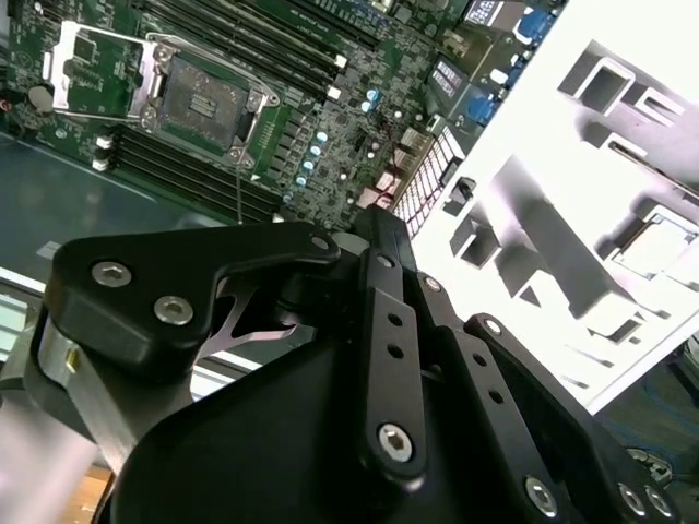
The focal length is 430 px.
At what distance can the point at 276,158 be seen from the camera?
34.7cm

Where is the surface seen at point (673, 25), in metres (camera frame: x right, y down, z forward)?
(0.229, -0.164, 0.302)

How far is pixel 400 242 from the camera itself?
0.487 ft

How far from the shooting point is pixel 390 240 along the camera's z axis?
5.74 inches

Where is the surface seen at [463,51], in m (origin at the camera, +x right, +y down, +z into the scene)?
(0.065, -0.117, 0.244)

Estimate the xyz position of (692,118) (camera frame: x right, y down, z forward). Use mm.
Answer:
(271, -110, 337)

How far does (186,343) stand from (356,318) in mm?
40

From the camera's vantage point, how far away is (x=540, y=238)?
0.359 metres

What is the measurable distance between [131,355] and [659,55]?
0.392 meters

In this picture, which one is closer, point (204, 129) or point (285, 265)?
point (285, 265)

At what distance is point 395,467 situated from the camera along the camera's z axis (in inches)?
2.40

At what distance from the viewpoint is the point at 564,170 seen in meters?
0.362

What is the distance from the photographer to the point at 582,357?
0.480 m

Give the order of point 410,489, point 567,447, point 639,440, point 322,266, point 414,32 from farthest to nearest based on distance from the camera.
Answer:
point 639,440 > point 414,32 > point 322,266 > point 567,447 > point 410,489

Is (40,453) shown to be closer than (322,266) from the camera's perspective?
No

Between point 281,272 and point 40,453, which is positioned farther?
point 40,453

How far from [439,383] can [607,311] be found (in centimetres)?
22.0

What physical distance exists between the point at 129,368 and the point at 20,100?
36.9 centimetres

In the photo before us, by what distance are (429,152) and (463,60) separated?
7.4 centimetres

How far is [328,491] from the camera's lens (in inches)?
2.42

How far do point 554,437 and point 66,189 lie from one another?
0.364 metres

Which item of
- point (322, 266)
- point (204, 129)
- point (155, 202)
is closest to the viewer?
point (322, 266)

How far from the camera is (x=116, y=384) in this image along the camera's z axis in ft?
0.232
